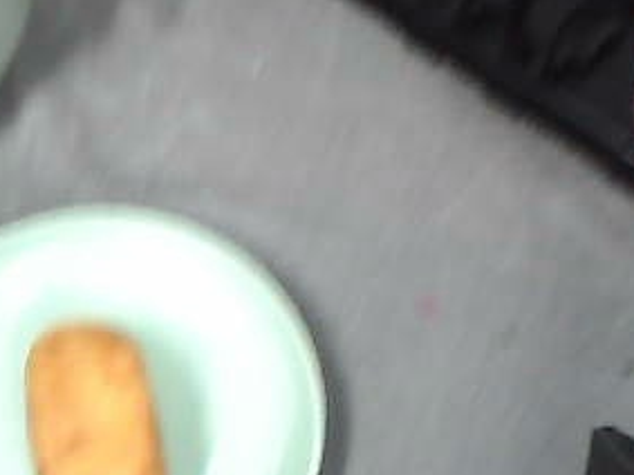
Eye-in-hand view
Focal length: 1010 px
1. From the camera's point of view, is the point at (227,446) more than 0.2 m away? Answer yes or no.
Yes.
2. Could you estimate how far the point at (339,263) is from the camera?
0.486 m.
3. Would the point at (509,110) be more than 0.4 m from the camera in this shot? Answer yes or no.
Yes.
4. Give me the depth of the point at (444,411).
0.452 m.
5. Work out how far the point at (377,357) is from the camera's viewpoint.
0.463 m.
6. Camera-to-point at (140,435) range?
0.385 m.
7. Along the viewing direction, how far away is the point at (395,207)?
0.502 m.
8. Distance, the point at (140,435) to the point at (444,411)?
0.140 m.
